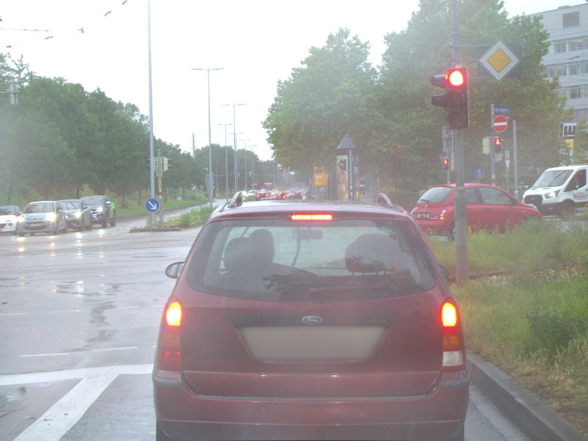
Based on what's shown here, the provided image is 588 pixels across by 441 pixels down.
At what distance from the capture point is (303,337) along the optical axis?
6111mm

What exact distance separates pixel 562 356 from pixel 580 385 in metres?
0.90

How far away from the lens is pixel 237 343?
6.09 m

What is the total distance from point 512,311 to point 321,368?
6484mm

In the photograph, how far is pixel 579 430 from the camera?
7435 mm

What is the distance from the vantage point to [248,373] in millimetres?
6080

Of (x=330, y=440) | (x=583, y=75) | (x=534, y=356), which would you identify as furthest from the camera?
(x=534, y=356)

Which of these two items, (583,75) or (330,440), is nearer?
(330,440)

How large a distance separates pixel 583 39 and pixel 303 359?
2492mm

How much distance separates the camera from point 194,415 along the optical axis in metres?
6.06

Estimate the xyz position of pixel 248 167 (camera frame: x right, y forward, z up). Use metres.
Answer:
(-0.22, 6.08, 0.25)

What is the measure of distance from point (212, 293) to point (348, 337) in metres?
0.69

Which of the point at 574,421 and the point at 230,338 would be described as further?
the point at 574,421

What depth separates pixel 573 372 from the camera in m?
9.22

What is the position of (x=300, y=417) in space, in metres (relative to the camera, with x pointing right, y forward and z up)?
(0.03, 6.03, -0.94)

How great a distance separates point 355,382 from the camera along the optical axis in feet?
19.9

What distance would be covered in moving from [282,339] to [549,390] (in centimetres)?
345

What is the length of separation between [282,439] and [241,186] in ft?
4.05

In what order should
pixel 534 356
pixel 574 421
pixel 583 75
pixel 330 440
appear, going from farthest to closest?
pixel 534 356, pixel 574 421, pixel 583 75, pixel 330 440

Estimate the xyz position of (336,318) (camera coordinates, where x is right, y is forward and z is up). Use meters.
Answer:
(0.21, 6.07, -0.47)

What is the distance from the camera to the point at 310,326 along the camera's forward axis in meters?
6.07

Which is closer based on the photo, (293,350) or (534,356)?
(293,350)

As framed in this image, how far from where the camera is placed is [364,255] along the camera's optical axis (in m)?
6.13
